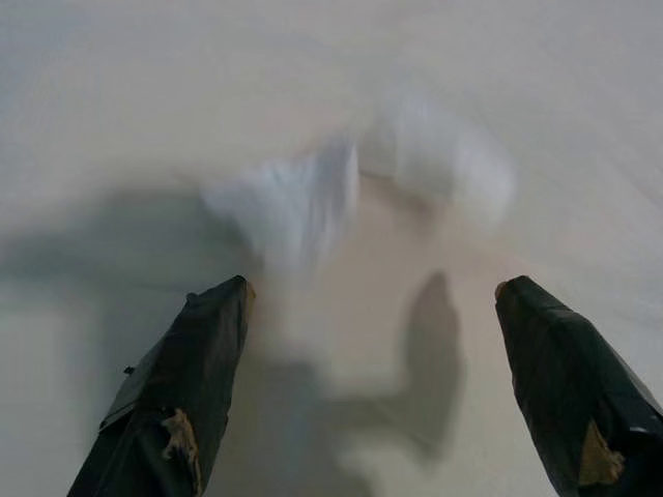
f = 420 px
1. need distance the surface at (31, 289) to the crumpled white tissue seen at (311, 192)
Just about 7.6 cm.
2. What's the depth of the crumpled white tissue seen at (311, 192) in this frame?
I'd say 12.0 cm.
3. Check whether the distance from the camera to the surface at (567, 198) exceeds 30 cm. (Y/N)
N
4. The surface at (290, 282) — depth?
Maybe 11.6 cm.
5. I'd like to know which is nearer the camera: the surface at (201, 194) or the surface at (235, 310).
The surface at (235, 310) sits closer.
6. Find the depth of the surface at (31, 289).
Looks like 10.5 cm.
